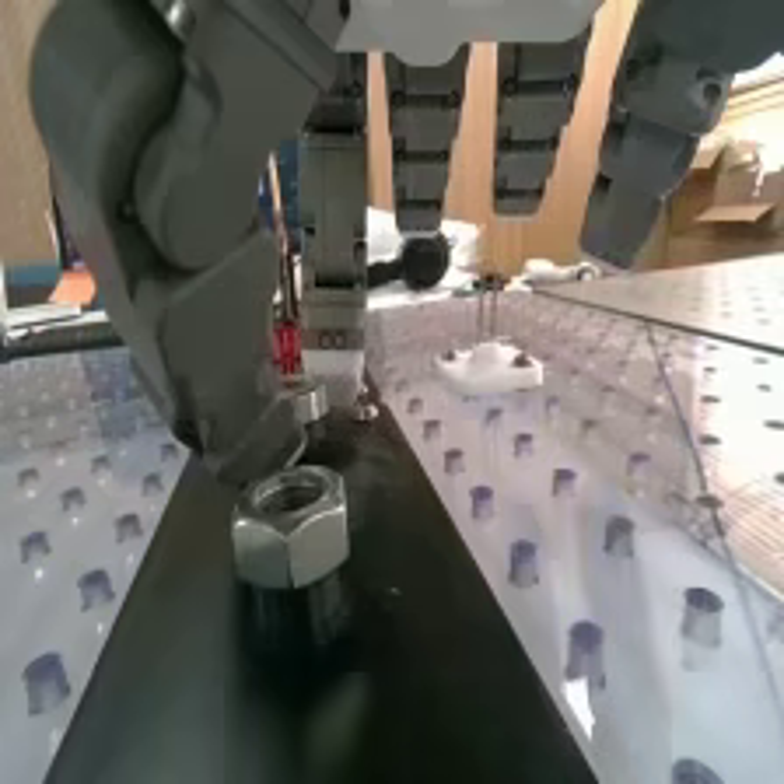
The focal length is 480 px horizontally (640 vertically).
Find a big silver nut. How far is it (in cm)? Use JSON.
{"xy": [288, 530], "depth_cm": 7.4}
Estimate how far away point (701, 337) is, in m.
0.25
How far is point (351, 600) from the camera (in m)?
0.09
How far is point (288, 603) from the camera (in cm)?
7.8
